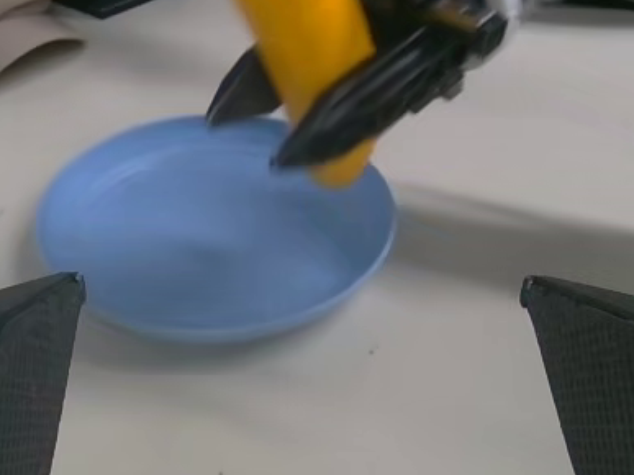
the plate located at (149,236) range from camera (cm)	34
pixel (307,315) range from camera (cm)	28
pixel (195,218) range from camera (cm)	36
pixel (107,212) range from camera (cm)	36
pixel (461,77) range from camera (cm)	25
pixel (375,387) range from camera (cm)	28
